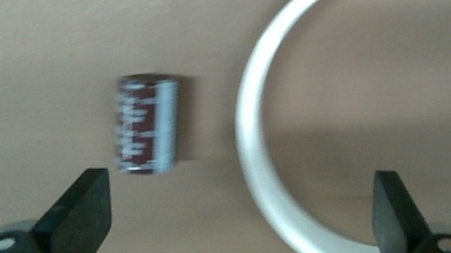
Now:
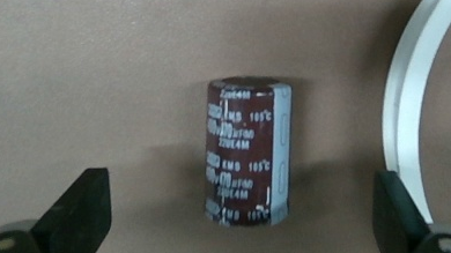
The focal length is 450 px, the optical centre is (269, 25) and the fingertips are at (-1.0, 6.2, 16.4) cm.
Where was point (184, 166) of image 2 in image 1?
[107, 134]
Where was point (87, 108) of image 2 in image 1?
[43, 92]
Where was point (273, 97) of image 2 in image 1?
[159, 88]
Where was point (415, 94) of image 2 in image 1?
[249, 91]
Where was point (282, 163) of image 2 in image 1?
[167, 133]
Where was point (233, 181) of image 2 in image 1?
[130, 144]
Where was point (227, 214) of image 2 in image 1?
[126, 165]
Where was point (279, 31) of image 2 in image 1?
[175, 42]
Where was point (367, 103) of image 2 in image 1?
[232, 95]
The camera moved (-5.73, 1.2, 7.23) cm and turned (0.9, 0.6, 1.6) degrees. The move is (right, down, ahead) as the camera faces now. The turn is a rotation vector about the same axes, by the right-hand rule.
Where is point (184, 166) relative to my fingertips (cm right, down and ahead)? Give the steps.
In image 1: (107, 134)
Lens distortion: small
Corrected for the turn = (107, 134) rotated by (-0.9, -0.6, -1.6) degrees = (104, 147)
Parallax in x = 104 − 184 = -80 px
Pixels from centre = 104 − 269 = -165 px
Depth = (focal length × move right − pixels from centre × move ahead) / parallax = (450 × (-5.73) − (-165) × 7.23) / (-80) = (-2578.5 − (-1192.95)) / (-80) = -1385.55 / (-80) = 17.3 cm
Right of the camera = (x − centre x) × depth / focal length = (184 − 269) × 17.3 / 450 = -3.3 cm
Down from the camera = (y − centre y) × depth / focal length = (166 − 25) × 17.3 / 450 = 5.4 cm
Offset = (right, down, depth) − fingertips = (-3.3, 5.4, 17.3) − (-1.0, 6.2, 16.4) = (-2.3, -0.8, 0.9) cm
Between the fingers? maybe
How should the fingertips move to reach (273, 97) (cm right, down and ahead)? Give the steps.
In image 1: (159, 88)
Lens distortion: small
Corrected for the turn = (159, 88) rotated by (-0.9, -0.6, -1.6) degrees = (156, 99)
Parallax in x = 156 − 273 = -117 px
Pixels from centre = 156 − 269 = -113 px
Depth = (focal length × move right − pixels from centre × move ahead) / parallax = (450 × (-5.73) − (-113) × 7.23) / (-117) = (-2578.5 − (-816.99)) / (-117) = -1761.51 / (-117) = 15.1 cm
Right of the camera = (x − centre x) × depth / focal length = (273 − 269) × 15.1 / 450 = 0.1 cm
Down from the camera = (y − centre y) × depth / focal length = (97 − 25) × 15.1 / 450 = 2.4 cm
Offset = (right, down, depth) − fingertips = (0.1, 2.4, 15.1) − (-1.0, 6.2, 16.4) = (1.1, -3.8, -1.3) cm
Between the fingers? no
